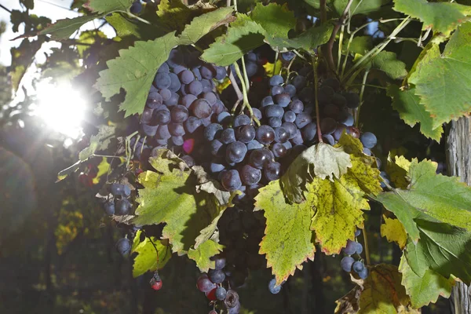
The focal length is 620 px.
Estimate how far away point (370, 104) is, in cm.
67.5
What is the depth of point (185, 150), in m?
0.604
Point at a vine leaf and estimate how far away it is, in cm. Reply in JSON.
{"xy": [175, 206], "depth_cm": 59.2}
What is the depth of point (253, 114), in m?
0.572
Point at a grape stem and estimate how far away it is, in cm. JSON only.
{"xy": [316, 98], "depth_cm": 56.7}
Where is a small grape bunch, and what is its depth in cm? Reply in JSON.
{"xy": [351, 261], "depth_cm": 65.2}
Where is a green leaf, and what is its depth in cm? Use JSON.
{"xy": [284, 231], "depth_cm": 55.7}
